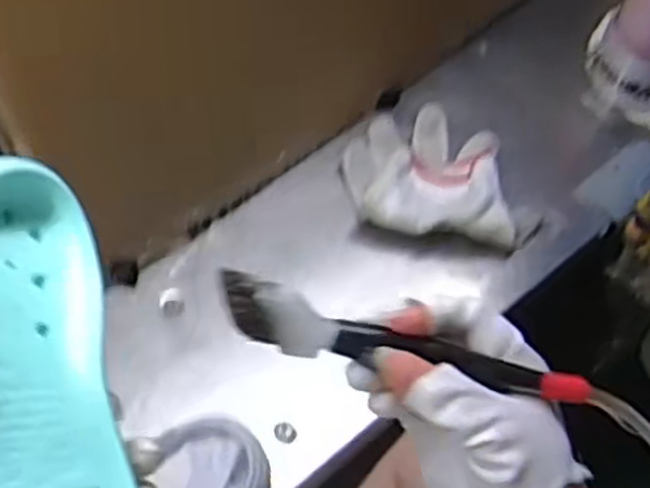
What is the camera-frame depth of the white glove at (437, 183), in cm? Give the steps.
Edge pixels: (340, 175), (499, 175)
Actual size across the view: about 13.1 cm
Apparent size = 499 - 340 = 159 px
Focal length: about 850 px
Depth = focal length * actual size / apparent size = 850 * 13.1 / 159 = 70.0 cm
